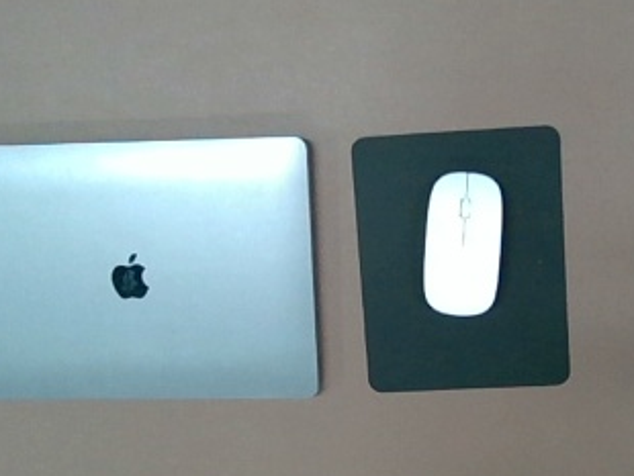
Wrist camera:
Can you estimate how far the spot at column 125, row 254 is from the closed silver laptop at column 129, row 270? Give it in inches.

0.5 in

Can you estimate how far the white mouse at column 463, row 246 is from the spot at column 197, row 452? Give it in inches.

11.3 in

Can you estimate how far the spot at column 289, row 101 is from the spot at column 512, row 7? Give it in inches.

7.5 in

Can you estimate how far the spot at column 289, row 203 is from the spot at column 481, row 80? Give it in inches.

7.1 in

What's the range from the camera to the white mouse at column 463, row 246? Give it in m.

0.610 m

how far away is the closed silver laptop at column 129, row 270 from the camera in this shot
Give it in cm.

67.6 cm

